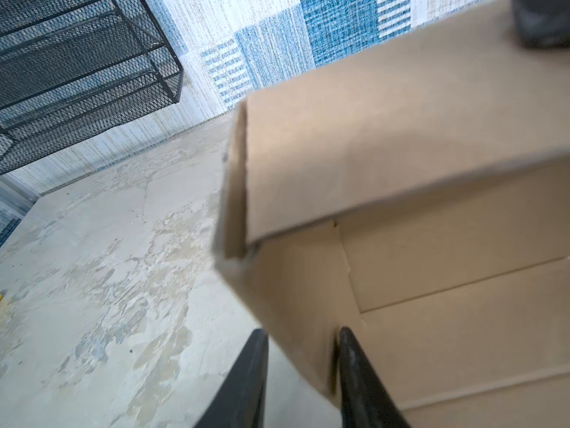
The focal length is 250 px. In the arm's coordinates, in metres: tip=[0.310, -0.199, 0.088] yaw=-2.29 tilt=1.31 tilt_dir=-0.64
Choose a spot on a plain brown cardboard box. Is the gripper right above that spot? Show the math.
Plain brown cardboard box: at (494, 314)
Where the gripper would land: (336, 387)
Offset right in the picture ≈ 0.095 m
Offset up in the picture ≈ 0.026 m
Picture right, in the arm's axes = (cos(yaw), sin(yaw)) = (cos(-2.29), sin(-2.29)) = (-0.659, -0.752)
Picture up, in the arm's axes = (-sin(yaw), cos(yaw)) = (0.752, -0.659)
Move = offset right × picture right + offset up × picture up = 0.095 × (-0.659, -0.752) + 0.026 × (0.752, -0.659) = (-0.043, -0.089) m
Goal = tip + move = (0.310, -0.199) + (-0.043, -0.089) = (0.267, -0.288) m
Length of the move = √((-0.043)² + (-0.089)²) = 0.099 m
Lined up (within 0.02 m)? 0.099 ≥ 0.02, so no
